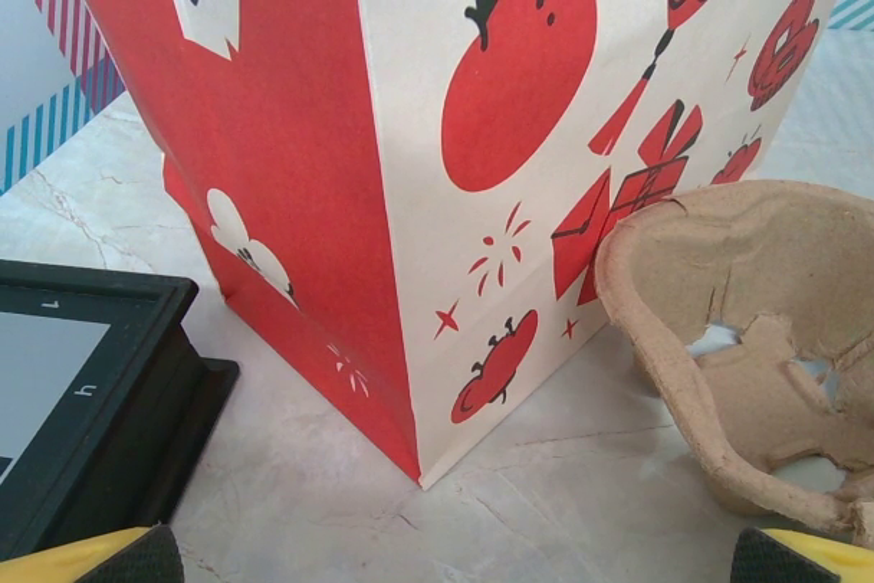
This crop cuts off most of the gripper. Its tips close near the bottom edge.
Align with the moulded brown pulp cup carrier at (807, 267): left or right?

It's right for the moulded brown pulp cup carrier at (807, 267).

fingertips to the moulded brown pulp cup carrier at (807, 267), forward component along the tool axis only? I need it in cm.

Estimated 10.2 cm.

